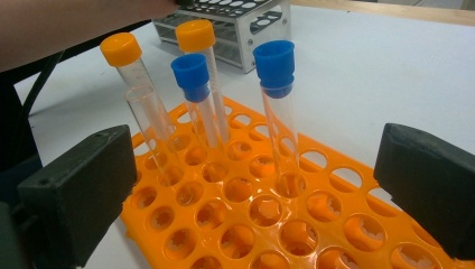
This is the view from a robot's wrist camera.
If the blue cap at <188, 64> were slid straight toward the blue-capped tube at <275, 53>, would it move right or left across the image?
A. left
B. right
B
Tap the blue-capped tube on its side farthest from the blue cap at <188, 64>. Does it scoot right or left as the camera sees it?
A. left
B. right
A
